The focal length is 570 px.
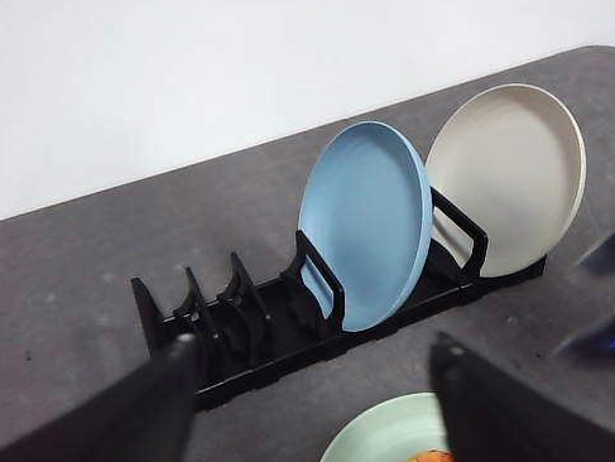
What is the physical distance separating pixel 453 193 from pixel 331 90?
0.341 metres

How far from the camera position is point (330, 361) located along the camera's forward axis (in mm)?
550

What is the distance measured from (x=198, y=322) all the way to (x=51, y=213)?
0.344 metres

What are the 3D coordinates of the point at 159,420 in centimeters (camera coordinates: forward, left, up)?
(10.2, 2.6, -3.4)

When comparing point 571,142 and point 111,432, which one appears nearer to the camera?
point 111,432

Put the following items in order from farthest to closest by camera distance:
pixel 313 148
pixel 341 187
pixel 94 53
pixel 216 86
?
pixel 313 148
pixel 216 86
pixel 94 53
pixel 341 187

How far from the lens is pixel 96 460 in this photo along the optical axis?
3.21 inches

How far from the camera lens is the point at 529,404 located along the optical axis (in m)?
0.094

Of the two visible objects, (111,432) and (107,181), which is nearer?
(111,432)

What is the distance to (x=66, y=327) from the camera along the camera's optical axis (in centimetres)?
61.6

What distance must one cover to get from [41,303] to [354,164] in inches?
15.03

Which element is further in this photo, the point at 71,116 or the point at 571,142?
the point at 71,116

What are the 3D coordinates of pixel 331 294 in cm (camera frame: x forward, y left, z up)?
(59.0, -2.5, -6.6)

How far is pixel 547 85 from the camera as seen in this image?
950mm

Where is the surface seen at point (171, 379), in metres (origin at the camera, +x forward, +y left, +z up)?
(0.108, 0.026, -0.028)

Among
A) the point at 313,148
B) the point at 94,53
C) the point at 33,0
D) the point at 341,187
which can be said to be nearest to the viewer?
the point at 341,187

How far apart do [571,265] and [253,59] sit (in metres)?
0.501

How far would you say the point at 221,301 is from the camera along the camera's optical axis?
0.590 meters

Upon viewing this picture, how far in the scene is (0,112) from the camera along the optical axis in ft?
2.365

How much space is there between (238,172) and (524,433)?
775 millimetres

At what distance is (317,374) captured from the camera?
1.767 feet

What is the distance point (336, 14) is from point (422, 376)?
1.795 feet

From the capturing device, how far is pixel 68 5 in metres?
0.689
